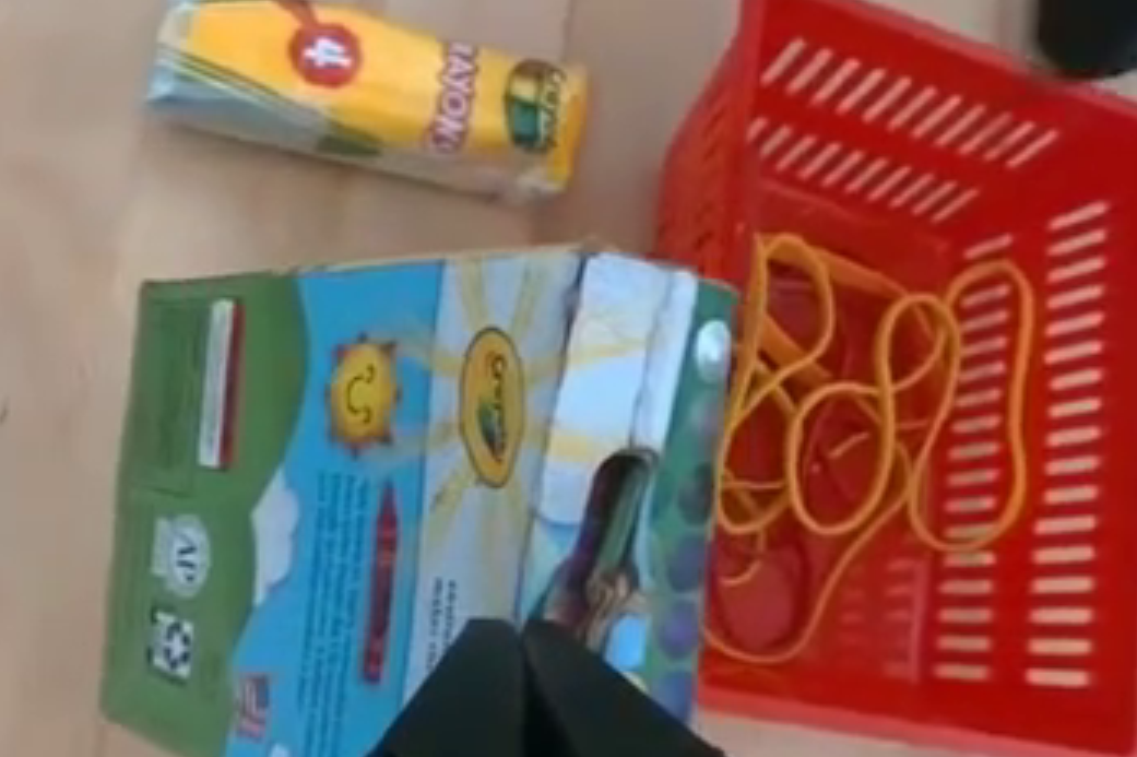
Q1. How far should the jaws open to grab the small yellow pack? Roughly is fine.
A1. Approx. 29 mm

Q2. The small yellow pack — how long is it? Roughly is fine.
A2. Approx. 92 mm

